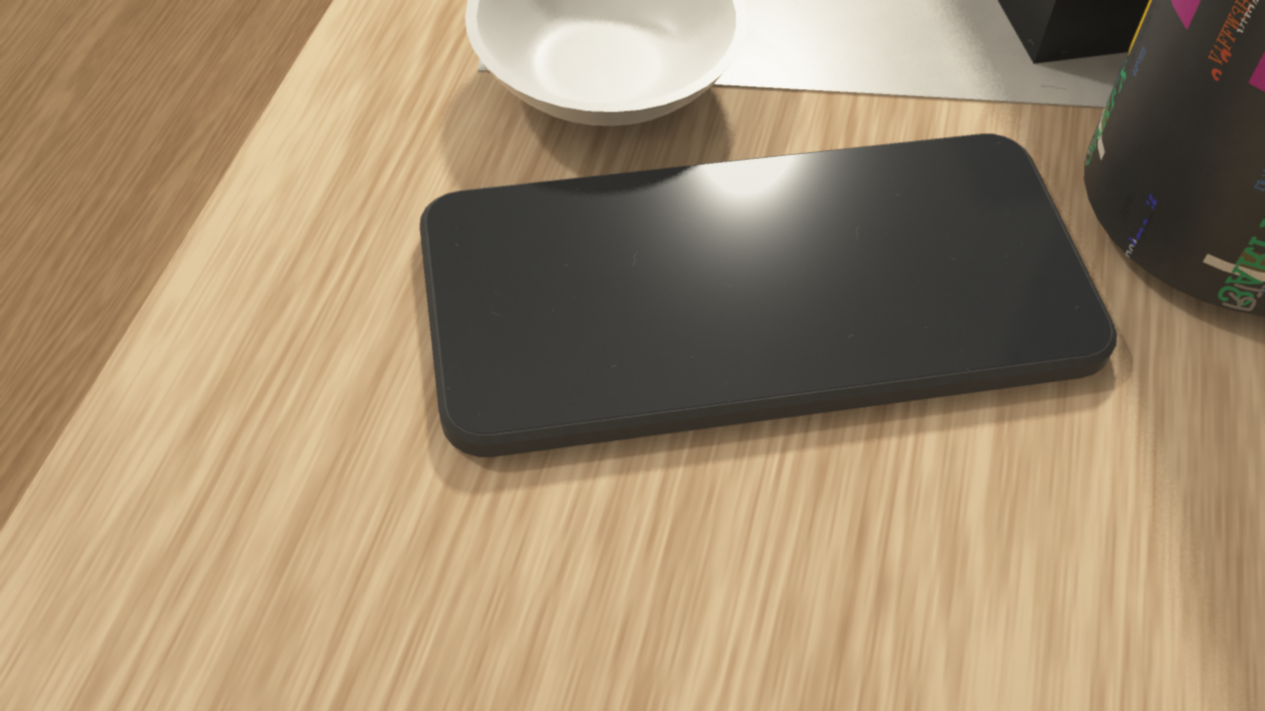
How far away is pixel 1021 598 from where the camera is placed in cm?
27.4

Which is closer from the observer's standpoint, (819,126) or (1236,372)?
(1236,372)

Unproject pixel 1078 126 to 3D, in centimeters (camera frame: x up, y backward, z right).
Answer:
(6.3, -35.9, 12.3)

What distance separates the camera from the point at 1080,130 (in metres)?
0.358

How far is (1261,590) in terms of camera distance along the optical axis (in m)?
0.276

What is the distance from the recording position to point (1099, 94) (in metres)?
0.366

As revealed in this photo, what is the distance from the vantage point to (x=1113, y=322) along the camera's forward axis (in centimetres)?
31.0

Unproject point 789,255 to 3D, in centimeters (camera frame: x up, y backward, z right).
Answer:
(2.4, -31.8, 3.8)

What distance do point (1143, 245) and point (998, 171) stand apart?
0.042 m

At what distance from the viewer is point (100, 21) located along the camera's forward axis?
1482 millimetres

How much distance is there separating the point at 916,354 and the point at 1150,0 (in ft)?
0.326

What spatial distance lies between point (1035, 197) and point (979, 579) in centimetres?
10.8

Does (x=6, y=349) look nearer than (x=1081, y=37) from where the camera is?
No

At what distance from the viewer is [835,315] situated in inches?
12.10

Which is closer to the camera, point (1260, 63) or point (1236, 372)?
point (1260, 63)

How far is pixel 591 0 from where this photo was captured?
375mm

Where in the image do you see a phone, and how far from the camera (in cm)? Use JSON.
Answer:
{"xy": [750, 292], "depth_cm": 31.1}

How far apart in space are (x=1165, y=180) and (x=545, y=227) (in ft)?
0.480
